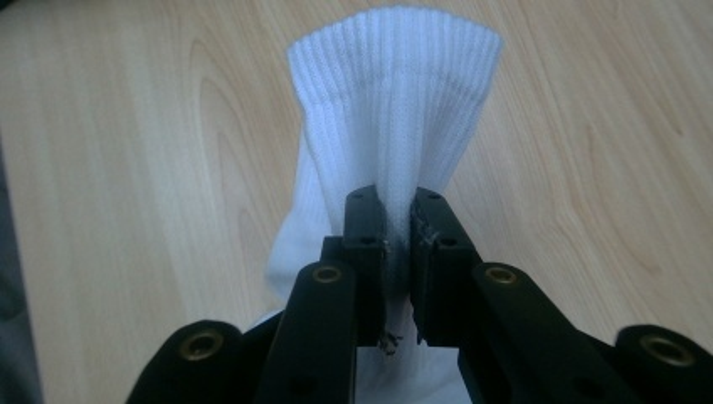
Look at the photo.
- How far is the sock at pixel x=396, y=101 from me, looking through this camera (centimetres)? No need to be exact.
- The sock at pixel x=396, y=101 sits about 11 cm away.
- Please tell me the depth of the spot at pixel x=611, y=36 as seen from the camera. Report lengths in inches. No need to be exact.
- I'd estimate 10 in.
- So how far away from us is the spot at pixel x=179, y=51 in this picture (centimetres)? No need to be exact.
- Roughly 23 cm from the viewpoint.
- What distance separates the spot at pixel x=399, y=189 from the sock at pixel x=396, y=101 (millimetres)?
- I get 25 mm.
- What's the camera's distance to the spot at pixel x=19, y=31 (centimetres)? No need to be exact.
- About 23 cm from the camera.
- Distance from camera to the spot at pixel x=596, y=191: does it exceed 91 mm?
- yes
